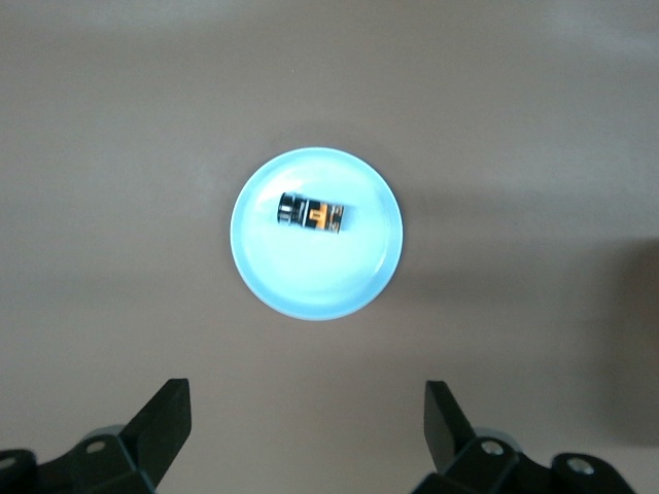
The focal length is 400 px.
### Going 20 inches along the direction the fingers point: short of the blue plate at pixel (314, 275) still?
no

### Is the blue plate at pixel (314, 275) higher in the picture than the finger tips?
yes

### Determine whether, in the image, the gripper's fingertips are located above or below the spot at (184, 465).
above

